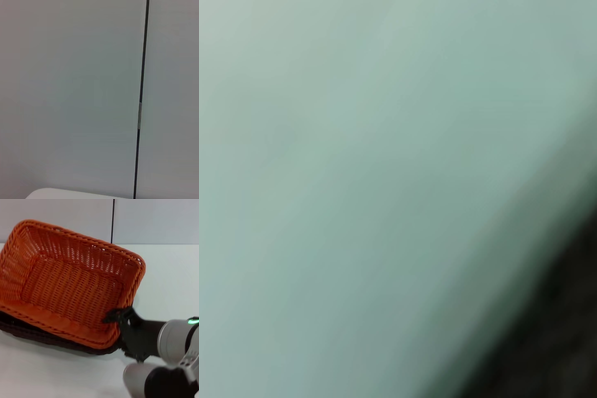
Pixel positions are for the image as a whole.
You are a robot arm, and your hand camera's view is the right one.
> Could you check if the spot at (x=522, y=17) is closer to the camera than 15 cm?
no
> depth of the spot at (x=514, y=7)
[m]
The camera sees the spot at (x=514, y=7) at a depth of 0.357 m.
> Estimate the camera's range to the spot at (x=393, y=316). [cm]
The distance from the camera to the spot at (x=393, y=316) is 30.8 cm.
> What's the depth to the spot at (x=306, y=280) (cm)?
The spot at (x=306, y=280) has a depth from the camera of 28.7 cm.
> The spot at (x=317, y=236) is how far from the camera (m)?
The range from the camera to the spot at (x=317, y=236) is 0.291 m.
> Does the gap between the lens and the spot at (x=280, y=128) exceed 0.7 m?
no
